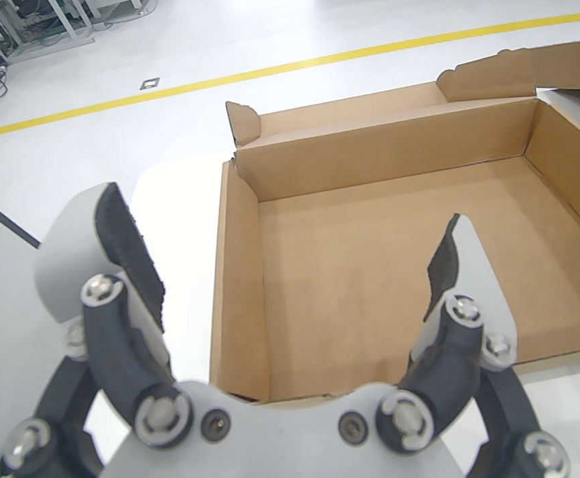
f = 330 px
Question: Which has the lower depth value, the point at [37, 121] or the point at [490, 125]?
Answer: The point at [490, 125]

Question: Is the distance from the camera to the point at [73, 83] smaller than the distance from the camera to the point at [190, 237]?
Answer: No

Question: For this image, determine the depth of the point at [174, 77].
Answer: 2.06 m

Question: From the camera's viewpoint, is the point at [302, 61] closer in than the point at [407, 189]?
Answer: No

